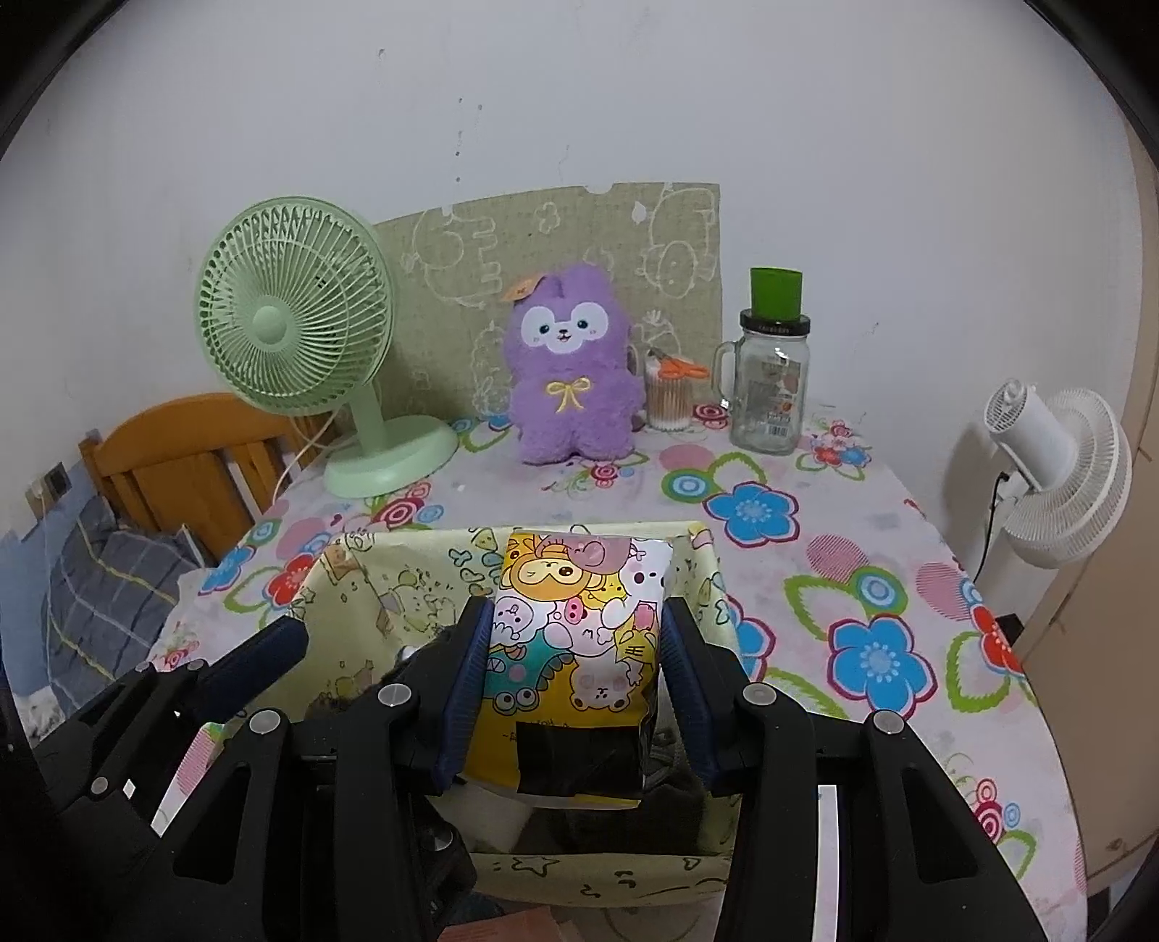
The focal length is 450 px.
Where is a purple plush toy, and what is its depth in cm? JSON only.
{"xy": [577, 397], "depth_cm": 42.6}
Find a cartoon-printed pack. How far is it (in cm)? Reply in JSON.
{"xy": [573, 662], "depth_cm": 10.4}
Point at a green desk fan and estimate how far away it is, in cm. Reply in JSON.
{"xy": [295, 299], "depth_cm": 29.2}
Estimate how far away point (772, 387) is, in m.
0.393
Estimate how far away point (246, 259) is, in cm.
26.8
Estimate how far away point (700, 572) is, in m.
0.179
